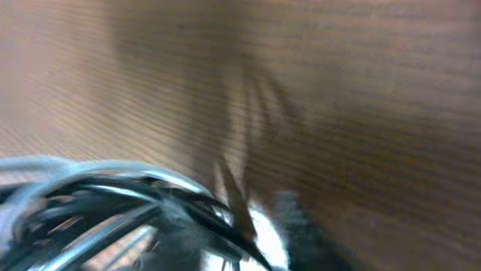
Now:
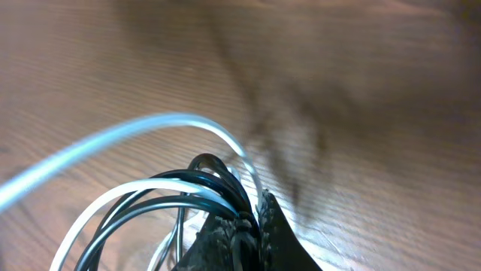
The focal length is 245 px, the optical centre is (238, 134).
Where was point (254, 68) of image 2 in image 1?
[257, 98]
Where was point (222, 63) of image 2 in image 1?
[211, 87]
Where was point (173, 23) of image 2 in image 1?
[153, 25]
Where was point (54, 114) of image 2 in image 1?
[27, 131]
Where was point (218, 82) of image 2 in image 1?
[205, 114]
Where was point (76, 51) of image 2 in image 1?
[50, 57]
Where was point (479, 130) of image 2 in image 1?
out of view
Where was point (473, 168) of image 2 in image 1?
out of view
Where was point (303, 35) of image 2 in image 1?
[339, 50]
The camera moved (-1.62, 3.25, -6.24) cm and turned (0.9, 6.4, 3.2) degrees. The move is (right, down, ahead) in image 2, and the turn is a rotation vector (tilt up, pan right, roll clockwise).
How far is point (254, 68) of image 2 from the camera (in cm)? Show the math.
Match in image 1: (257, 98)
Lens distortion: small
With the camera's turn undone = (257, 98) rotated by (-0.9, -6.4, -3.2) degrees = (228, 102)
Disparity in y = 102 - 68 = 34 px
Pixels from centre = 102 - 134 = -32 px
Depth = (focal length × move down - pixels from centre × move ahead) / disparity = (245 × 3.25 - (-32) × (-6.24)) / 34 = (796.25 - 199.68) / 34 = 596.57 / 34 = 17.5 cm
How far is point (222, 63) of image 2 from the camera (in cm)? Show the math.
Match in image 1: (211, 87)
Lens distortion: small
With the camera's turn undone = (211, 87) rotated by (-0.9, -6.4, -3.2) degrees = (180, 92)
Disparity in x = 180 - 222 = -42 px
Pixels from centre = 180 - 238 = -58 px
Depth = (focal length × move right - pixels from centre × move ahead) / disparity = (245 × (-1.62) - (-58) × (-6.24)) / (-42) = (-396.9 - 361.92) / (-42) = -758.82 / (-42) = 18.1 cm
